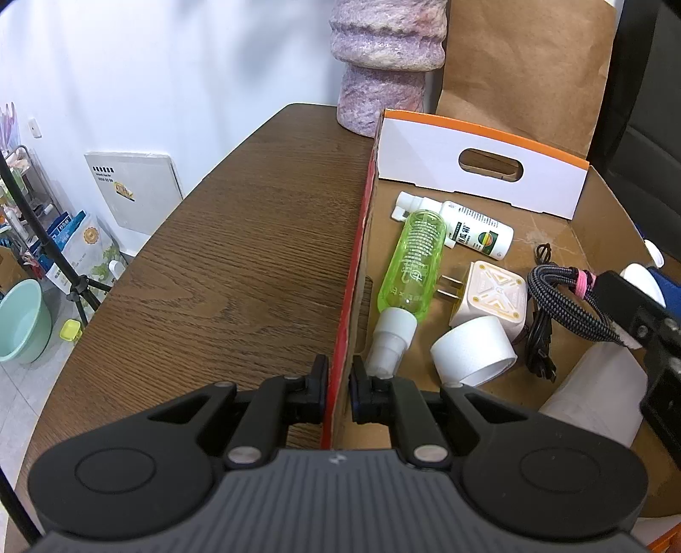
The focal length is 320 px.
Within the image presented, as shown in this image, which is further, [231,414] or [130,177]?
[130,177]

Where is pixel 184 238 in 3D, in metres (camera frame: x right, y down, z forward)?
(-0.136, -0.041, 0.257)

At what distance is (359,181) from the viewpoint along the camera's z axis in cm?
30.6

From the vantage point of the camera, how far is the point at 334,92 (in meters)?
0.432

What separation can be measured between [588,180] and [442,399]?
1.026 feet

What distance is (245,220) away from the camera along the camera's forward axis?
0.883 feet

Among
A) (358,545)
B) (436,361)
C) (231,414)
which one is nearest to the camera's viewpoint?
(358,545)

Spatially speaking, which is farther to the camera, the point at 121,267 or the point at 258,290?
the point at 121,267

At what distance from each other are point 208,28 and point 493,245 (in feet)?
1.817

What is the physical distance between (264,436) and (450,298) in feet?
0.594

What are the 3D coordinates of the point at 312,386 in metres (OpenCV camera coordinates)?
(-0.009, 0.035, 0.105)

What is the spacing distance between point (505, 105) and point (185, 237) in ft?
1.257

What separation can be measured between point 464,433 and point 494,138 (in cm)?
27.5

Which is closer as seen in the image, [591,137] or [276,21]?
[591,137]

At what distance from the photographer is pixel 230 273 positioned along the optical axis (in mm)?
233

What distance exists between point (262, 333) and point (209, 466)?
0.506ft

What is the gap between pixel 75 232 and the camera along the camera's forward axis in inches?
34.95

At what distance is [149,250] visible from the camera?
0.248 meters

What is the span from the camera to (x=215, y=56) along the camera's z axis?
1.384ft

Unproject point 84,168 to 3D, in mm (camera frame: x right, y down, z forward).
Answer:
(-857, -390, 764)

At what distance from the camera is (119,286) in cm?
22.5

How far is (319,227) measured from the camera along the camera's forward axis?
26.4 centimetres

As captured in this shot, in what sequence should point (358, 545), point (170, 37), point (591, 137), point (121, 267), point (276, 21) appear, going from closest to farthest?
point (358, 545) < point (591, 137) < point (276, 21) < point (170, 37) < point (121, 267)
